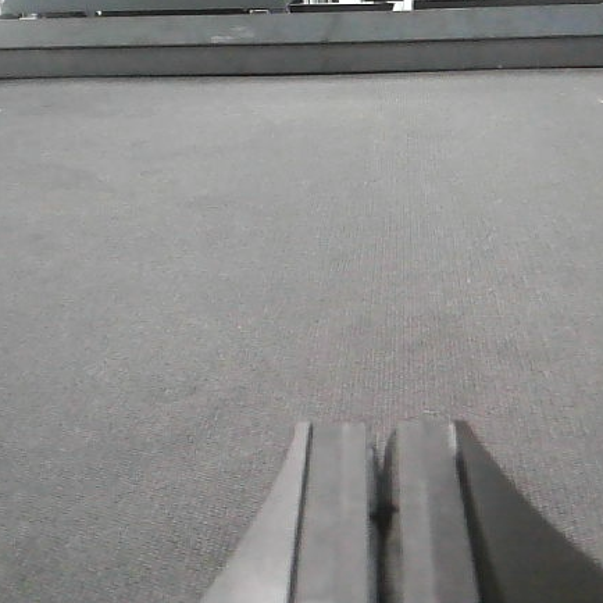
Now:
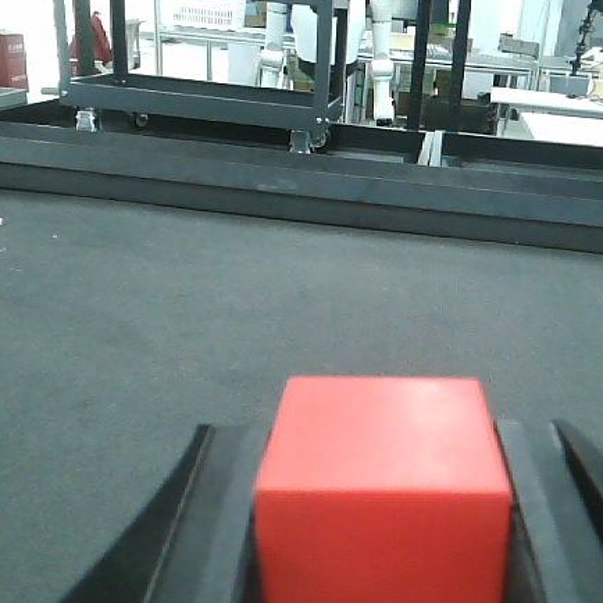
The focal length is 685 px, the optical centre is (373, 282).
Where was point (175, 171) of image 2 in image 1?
[121, 35]
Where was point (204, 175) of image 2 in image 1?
[153, 35]
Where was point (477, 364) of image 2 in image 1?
[468, 164]
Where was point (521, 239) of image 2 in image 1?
[505, 62]
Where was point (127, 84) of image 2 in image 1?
out of view
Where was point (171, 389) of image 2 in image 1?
[133, 216]
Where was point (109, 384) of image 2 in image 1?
[64, 218]
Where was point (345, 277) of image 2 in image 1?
[317, 112]
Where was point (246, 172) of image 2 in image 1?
[198, 26]
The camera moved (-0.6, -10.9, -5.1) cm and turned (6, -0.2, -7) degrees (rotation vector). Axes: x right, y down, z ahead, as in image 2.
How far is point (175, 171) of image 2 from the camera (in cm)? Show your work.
In image 1: (121, 35)
Lens distortion: small
Without the rotation = (121, 35) rotated by (-6, 0.2, 7) degrees = (159, 86)
Shift in y = 86 - 171 = -85 px
Pixels from centre = 86 - 282 = -196 px
Depth = (focal length * move down - pixels from centre * move ahead) / shift = (685 * (-10.9) - (-196) * (-5.1)) / (-85) = (-7466.5 - 999.6) / (-85) = -8466.1 / (-85) = 99.6 cm
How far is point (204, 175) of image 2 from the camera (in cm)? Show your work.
In image 1: (153, 35)
Lens distortion: small
Without the rotation = (153, 35) rotated by (-6, 0.2, 7) degrees = (189, 90)
Shift in y = 90 - 175 = -85 px
Pixels from centre = 90 - 282 = -192 px
Depth = (focal length * move down - pixels from centre * move ahead) / shift = (685 * (-10.9) - (-192) * (-5.1)) / (-85) = (-7466.5 - 979.2) / (-85) = -8445.7 / (-85) = 99.4 cm
